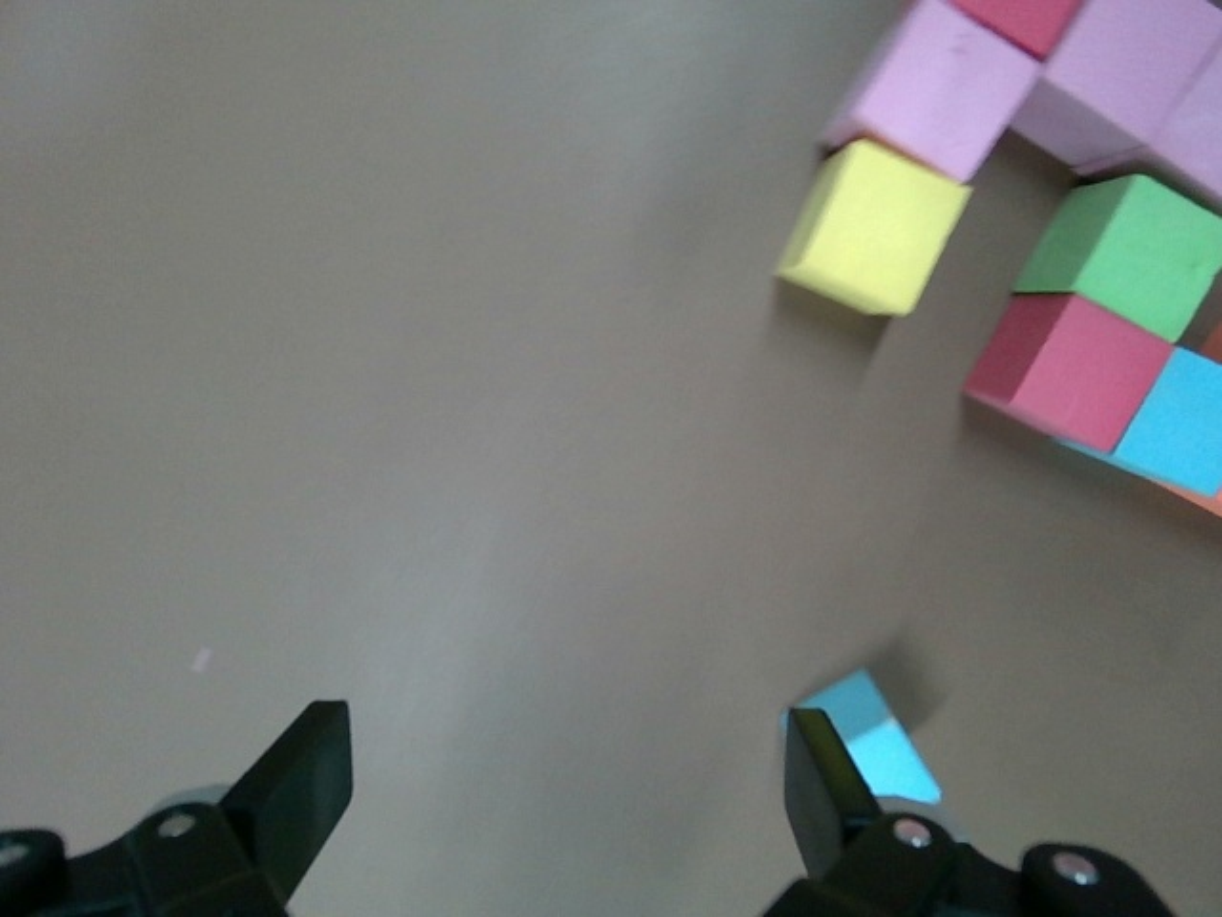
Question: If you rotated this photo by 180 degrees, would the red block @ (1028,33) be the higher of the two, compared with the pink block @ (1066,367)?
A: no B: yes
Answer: A

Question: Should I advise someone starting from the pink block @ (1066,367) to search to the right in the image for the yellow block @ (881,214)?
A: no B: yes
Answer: A

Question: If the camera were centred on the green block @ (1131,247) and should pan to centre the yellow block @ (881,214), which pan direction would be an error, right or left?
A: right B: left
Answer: A

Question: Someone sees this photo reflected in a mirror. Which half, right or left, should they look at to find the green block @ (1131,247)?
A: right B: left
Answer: B

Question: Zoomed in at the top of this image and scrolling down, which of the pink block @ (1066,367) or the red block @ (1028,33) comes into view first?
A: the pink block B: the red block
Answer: B

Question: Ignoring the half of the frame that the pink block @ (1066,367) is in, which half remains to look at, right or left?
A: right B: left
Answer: B

